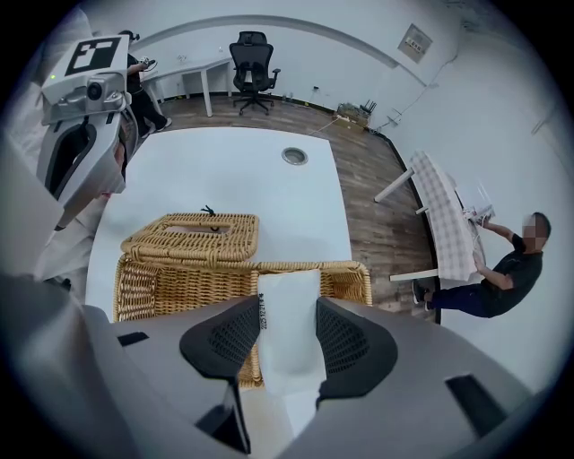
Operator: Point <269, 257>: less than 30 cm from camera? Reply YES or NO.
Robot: YES
